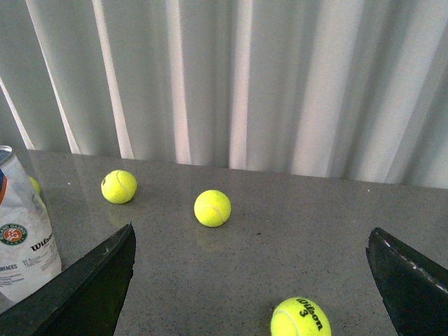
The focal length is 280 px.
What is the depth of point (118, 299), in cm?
8.7
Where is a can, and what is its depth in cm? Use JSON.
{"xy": [30, 259], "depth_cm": 32.9}
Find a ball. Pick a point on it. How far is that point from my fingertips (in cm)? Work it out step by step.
Where the fingertips would meet: pixel (246, 233), depth ≈ 10.0 cm
Ball: pixel (297, 316), depth ≈ 29.7 cm
Ahead = object depth - fingertip depth = 29.7 - 10.0 = 19.7 cm
Right of the fingertips ≈ 7.1 cm
Down from the fingertips ≈ 13.4 cm
Total distance = √(ahead² + right² + down²) = √(19.7² + 7.1² + 13.4²) = 24.9 cm
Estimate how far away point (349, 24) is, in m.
0.515
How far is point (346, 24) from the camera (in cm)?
51.6
